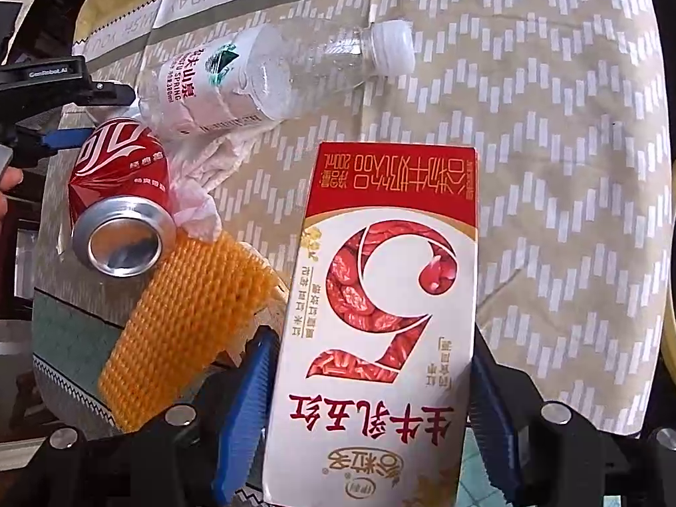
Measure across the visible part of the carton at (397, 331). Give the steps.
True span ~ 5.1 cm
Endpoints: (287, 317), (472, 341)
Span in the image = sqrt((472 - 287)**2 + (341 - 317)**2) = 187 px
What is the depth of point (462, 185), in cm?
11.9
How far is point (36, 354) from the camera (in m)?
0.389
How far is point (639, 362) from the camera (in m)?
0.170
